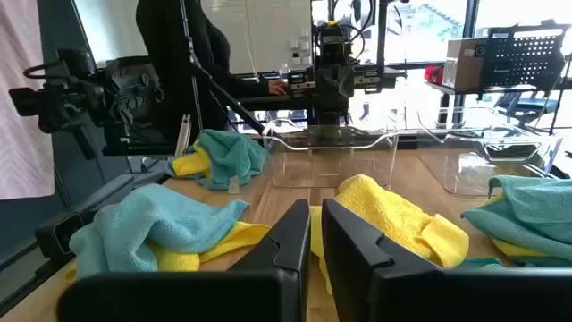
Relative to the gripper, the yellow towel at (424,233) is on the right.
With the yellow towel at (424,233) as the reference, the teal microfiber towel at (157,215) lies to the left in the picture.
